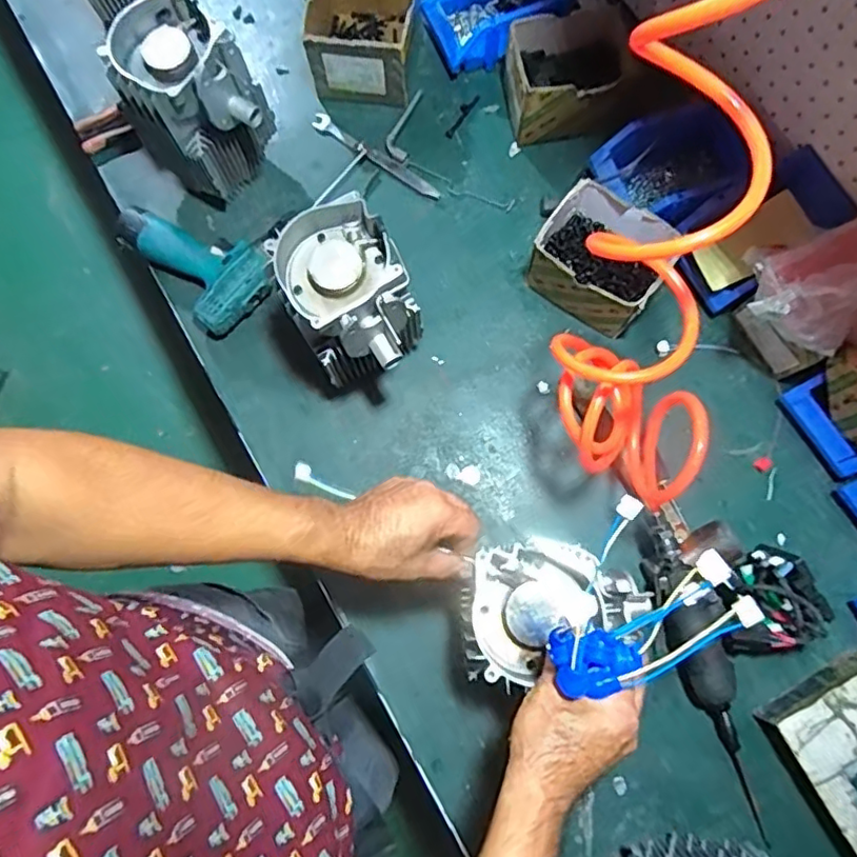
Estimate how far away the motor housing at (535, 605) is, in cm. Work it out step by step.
Edge pixels: (459, 607), (652, 607)
True span across the view ≈ 16.5 cm
Span in the image = 652 - 459 = 193 px
Focal length ≈ 620 px
Distance from the camera = focal length * true span / span in the image = 620 * 16.5 / 193 = 53.0 cm
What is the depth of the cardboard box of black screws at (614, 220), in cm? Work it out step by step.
Edge pixels: (545, 221), (657, 290)
True span across the view ≈ 15.8 cm
Span in the image = sqrt((657 - 545)^2 + (290 - 221)^2) = 132 px
Distance from the camera = focal length * true span / span in the image = 620 * 15.8 / 132 = 74.2 cm
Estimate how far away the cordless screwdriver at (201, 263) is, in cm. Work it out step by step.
Edge pixels: (126, 209), (232, 331)
True span across the view ≈ 20.6 cm
Span in the image = sqrt((232 - 126)^2 + (331 - 209)^2) = 162 px
Distance from the camera = focal length * true span / span in the image = 620 * 20.6 / 162 = 78.8 cm
